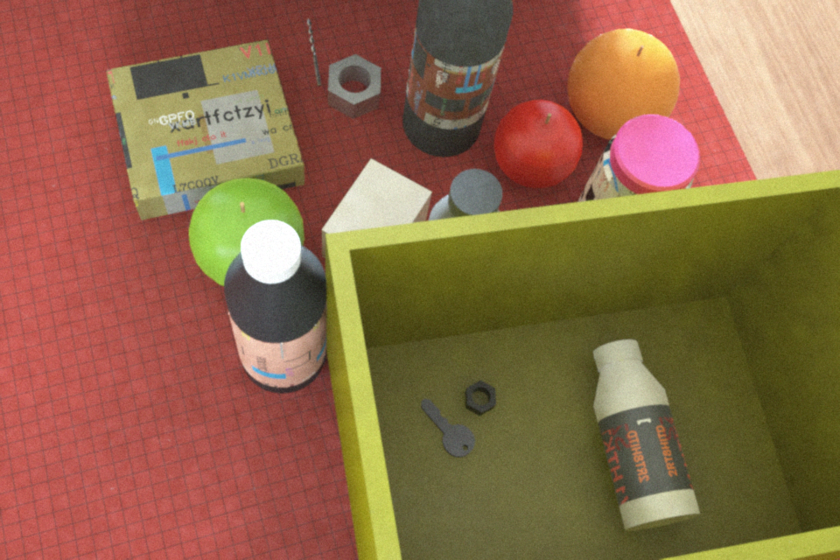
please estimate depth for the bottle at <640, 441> 0.60 m
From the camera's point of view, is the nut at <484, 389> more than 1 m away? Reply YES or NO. NO
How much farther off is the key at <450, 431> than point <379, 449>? 0.17 m
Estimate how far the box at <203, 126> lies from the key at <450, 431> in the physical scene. 0.27 m
